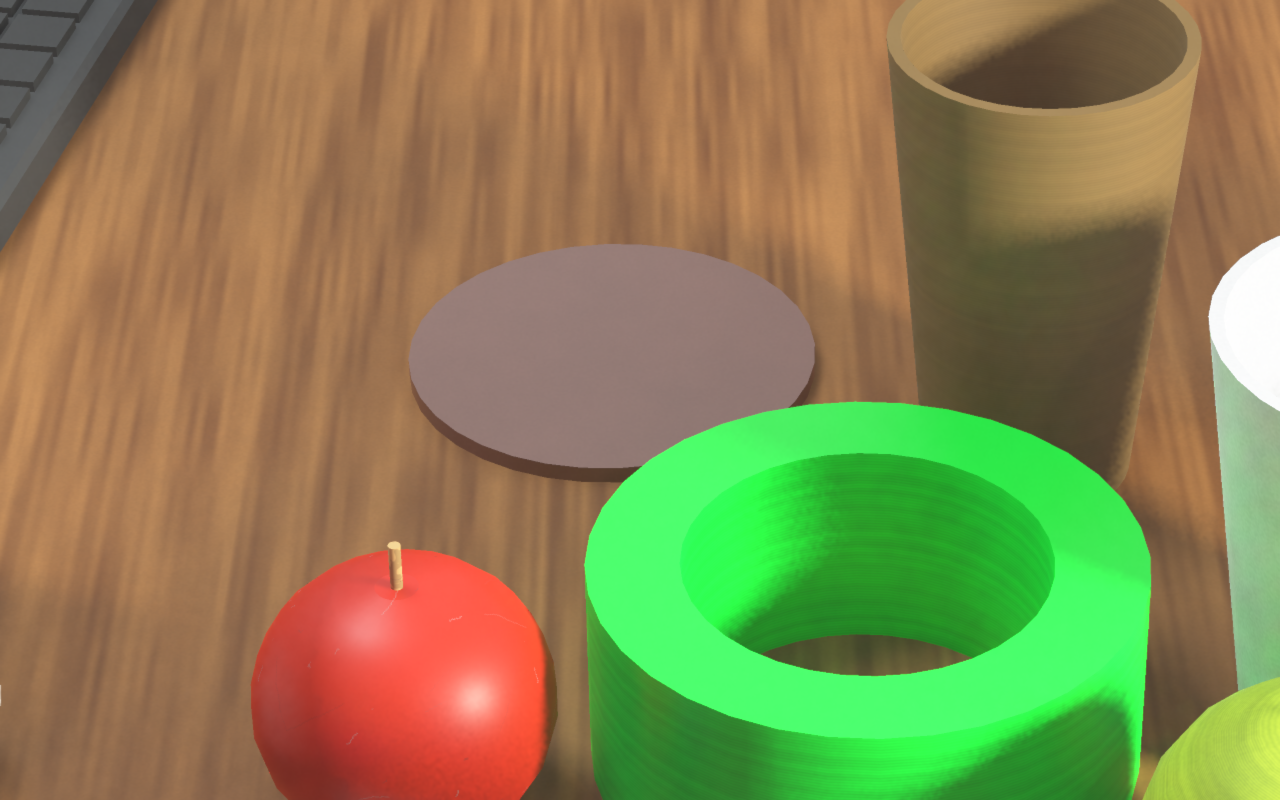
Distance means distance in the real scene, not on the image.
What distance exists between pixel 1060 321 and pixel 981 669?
115 mm

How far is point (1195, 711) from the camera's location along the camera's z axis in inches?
32.96

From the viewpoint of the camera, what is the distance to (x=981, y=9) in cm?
88.1

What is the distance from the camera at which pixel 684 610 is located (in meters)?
0.79

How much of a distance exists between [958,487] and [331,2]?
339 millimetres

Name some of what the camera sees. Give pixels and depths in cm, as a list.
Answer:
- cup [1040,205]: 84.1 cm

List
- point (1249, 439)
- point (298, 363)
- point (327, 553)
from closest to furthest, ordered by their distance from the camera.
point (1249, 439) → point (327, 553) → point (298, 363)

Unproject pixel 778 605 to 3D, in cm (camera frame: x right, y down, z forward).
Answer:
(3.0, 4.4, 85.2)

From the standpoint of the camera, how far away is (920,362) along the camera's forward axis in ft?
2.92

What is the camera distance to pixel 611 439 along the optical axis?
0.92 meters

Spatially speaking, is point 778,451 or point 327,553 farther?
point 327,553

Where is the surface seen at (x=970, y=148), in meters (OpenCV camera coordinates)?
(0.070, -0.053, 0.837)

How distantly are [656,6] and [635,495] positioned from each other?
0.30 meters

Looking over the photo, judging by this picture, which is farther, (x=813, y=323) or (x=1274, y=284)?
(x=813, y=323)

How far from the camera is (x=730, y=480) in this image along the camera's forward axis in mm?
827

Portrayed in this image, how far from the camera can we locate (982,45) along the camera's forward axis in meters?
0.89

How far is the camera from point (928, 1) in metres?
0.87

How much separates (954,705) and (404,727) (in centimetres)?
10.7
